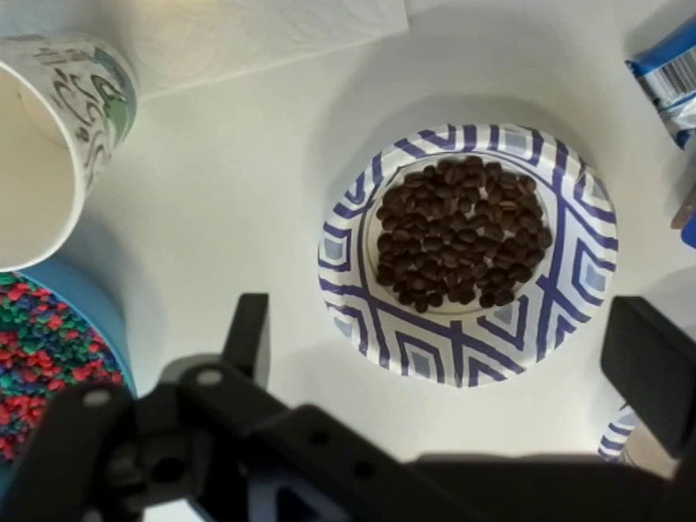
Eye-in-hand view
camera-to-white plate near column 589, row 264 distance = 12.7 inches
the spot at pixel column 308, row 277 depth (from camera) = 14.0 inches
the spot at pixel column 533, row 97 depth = 12.1 inches
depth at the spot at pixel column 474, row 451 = 16.3 inches
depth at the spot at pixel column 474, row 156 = 12.5 inches
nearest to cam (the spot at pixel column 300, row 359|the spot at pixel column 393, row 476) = the spot at pixel column 393, row 476
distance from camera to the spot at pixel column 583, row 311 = 12.8 inches
